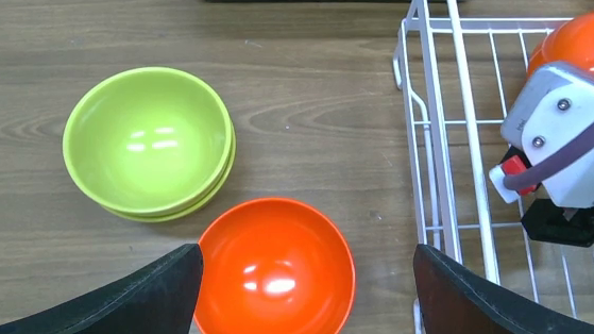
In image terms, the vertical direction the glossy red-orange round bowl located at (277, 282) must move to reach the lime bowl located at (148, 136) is up.
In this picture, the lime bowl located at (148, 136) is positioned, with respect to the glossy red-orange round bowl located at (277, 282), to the left.
